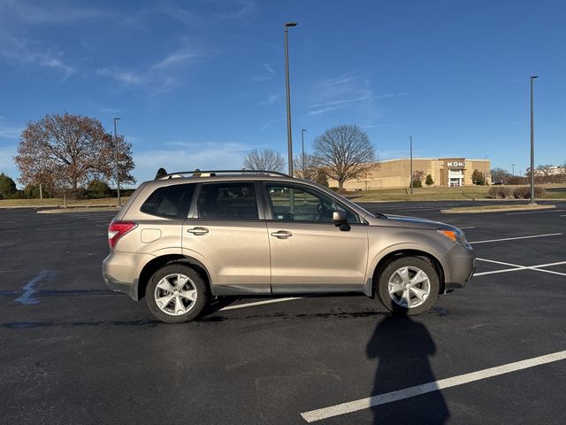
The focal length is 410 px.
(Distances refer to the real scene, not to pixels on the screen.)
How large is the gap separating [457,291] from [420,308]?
156 cm

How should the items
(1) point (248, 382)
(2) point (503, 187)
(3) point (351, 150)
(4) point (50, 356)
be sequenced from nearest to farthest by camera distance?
(1) point (248, 382) < (4) point (50, 356) < (2) point (503, 187) < (3) point (351, 150)

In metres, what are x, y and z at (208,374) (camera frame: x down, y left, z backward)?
(1.45, 0.67, -3.70)

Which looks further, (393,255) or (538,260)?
(538,260)

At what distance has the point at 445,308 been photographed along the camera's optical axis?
17.8 ft

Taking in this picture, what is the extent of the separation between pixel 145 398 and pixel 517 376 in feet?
10.2

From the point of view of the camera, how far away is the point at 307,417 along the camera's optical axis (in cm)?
296

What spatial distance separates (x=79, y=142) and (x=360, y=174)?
4373 cm

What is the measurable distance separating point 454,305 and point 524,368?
193 centimetres

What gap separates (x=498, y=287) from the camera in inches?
256

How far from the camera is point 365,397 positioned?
3.22m

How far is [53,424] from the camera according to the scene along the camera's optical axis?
294 cm

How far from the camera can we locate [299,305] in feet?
18.8

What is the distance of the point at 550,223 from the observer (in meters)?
16.4

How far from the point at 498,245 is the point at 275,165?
60.7 metres

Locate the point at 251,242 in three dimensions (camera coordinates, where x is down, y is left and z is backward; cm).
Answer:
(35, 37, -489)

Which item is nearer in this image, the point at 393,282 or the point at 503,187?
the point at 393,282

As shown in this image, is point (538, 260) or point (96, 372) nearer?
point (96, 372)

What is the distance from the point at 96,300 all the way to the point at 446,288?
16.5 ft

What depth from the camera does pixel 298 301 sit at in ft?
19.3

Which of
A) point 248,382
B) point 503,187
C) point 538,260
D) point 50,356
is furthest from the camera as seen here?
point 503,187

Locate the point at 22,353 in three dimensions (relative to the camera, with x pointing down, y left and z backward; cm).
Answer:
(146, 270, -426)

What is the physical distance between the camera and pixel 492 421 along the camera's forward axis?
2.87 metres
